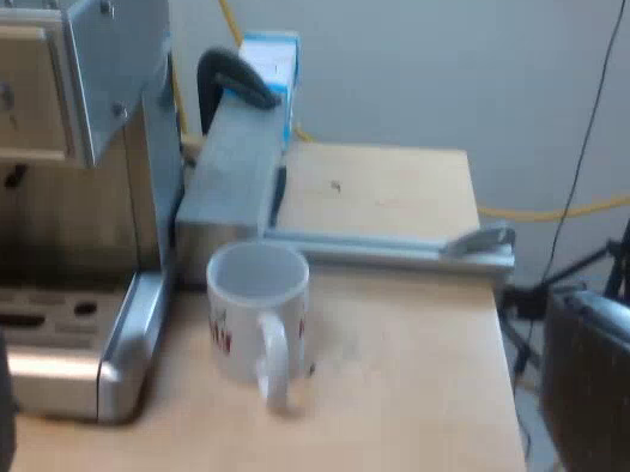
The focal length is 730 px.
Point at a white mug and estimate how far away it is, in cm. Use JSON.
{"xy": [253, 303], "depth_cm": 54.6}
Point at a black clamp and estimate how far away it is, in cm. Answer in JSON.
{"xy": [235, 77], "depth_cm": 87.5}
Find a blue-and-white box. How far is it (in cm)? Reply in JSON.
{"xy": [274, 59], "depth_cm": 99.2}
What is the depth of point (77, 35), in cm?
42.4
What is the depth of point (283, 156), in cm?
91.6
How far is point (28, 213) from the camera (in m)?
0.62
